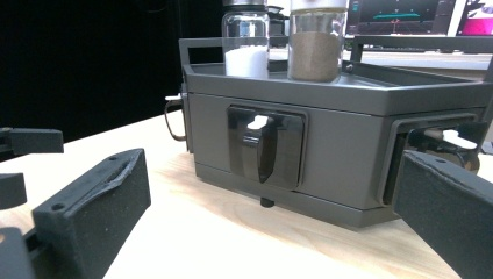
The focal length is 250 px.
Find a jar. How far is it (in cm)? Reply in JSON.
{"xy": [245, 19], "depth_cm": 30.7}
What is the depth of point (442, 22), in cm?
163.3
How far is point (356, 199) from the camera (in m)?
0.239
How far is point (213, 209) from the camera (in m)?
0.294
